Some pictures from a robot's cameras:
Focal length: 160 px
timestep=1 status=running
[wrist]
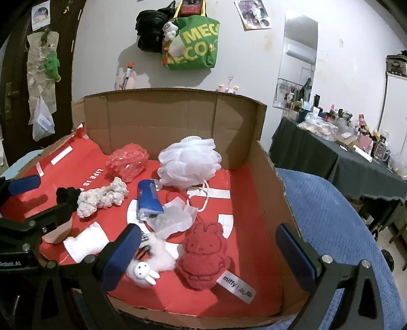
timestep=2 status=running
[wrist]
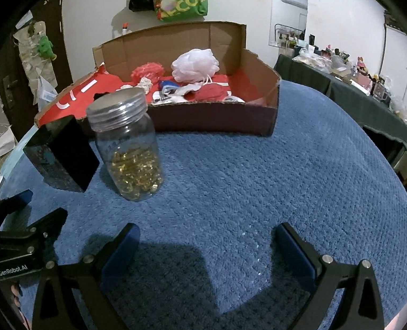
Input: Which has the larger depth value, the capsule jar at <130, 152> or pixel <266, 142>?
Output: Pixel <266, 142>.
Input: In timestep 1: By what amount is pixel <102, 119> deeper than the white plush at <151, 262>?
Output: 154 mm.
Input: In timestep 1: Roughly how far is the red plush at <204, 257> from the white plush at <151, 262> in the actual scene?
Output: 49 mm.
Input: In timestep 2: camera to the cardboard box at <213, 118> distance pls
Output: 157 mm.
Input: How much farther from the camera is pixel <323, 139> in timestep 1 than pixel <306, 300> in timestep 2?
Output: 597 mm.
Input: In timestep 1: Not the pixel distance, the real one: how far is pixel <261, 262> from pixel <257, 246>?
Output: 20 mm.
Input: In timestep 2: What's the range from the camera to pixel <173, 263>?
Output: 86 mm.
